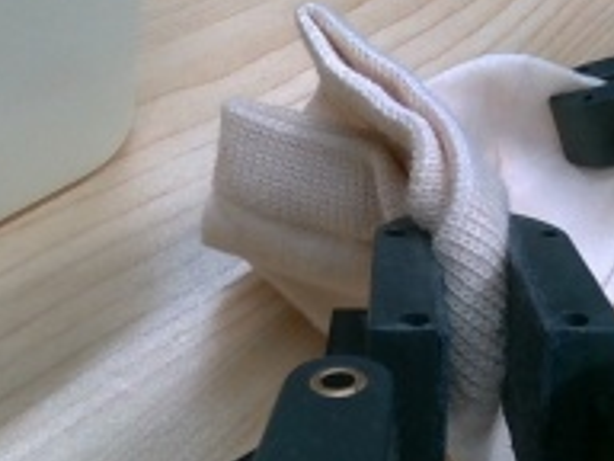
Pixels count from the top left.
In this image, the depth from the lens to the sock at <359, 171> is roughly 11cm.
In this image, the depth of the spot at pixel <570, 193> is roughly 19cm.
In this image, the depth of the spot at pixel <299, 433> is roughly 6cm.
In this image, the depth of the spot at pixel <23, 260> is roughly 17cm.
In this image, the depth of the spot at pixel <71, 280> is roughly 16cm.
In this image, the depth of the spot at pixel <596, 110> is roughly 18cm.
